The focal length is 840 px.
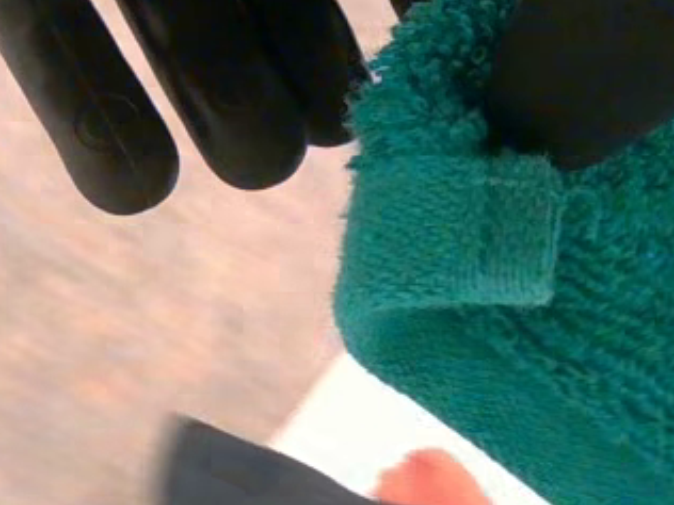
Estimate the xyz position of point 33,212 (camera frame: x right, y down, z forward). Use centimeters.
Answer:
(-23.4, -3.2, 64.7)

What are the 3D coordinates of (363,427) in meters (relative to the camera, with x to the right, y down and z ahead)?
(0.020, 0.128, 0.625)

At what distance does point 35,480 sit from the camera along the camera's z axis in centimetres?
66.9

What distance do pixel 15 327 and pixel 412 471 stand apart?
359 mm

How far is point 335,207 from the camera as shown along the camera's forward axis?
72.7cm

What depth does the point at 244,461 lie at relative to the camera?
1.300 ft

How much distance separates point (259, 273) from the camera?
0.710m

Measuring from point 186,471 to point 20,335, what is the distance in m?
0.323

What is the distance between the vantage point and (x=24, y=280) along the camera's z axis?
65.0cm

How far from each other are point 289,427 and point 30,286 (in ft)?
0.799

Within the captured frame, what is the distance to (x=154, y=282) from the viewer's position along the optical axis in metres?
0.682

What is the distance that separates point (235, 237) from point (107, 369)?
146 mm

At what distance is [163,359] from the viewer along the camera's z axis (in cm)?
69.1

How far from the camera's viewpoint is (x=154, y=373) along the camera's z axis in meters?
0.690

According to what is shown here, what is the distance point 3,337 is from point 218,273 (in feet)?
0.565

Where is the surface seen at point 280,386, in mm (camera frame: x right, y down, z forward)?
(-48, 114, 725)

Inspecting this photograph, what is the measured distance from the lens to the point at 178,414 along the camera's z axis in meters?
0.699
